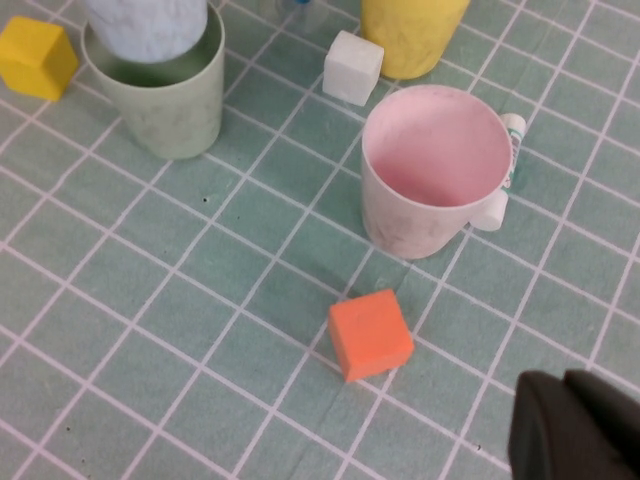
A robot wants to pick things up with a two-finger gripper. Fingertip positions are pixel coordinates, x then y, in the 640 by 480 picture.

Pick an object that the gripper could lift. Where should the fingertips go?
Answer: [[351, 144], [499, 204]]

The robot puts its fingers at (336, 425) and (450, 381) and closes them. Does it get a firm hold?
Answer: No

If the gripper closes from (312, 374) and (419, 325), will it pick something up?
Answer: Yes

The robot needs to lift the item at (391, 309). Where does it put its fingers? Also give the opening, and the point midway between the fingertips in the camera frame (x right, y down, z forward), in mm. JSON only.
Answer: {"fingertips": [[315, 357], [411, 328]], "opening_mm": 60, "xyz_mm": [30, 55, 355]}

